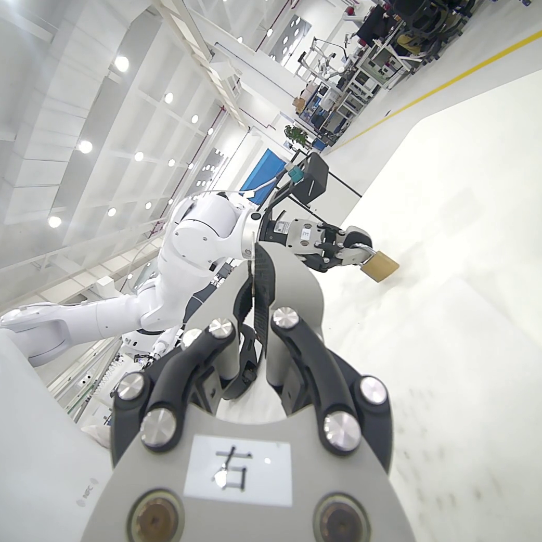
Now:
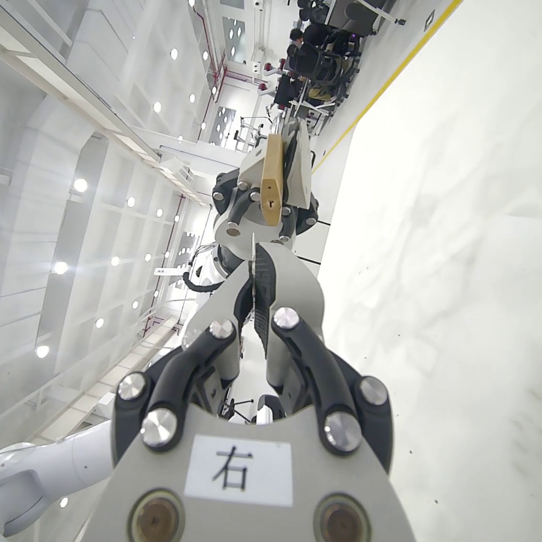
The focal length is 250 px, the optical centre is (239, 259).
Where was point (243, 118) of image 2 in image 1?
[316, 39]
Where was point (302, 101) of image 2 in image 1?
[387, 44]
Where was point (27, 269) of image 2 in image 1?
[53, 139]
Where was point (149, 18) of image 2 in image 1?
out of view
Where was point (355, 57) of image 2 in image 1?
[463, 16]
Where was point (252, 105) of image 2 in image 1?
[331, 27]
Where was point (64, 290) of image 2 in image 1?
[84, 170]
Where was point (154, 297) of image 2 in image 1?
[168, 204]
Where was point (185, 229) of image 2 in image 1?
[216, 145]
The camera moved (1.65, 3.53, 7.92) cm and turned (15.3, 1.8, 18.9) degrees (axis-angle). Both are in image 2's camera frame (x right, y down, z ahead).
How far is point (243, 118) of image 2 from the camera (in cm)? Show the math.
In image 1: (316, 39)
Lens distortion: too large to triangulate
Depth by eye: about 576.8 cm
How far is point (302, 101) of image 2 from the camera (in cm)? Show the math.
In image 1: (387, 44)
Lens distortion: too large to triangulate
Depth by eye: about 437.1 cm
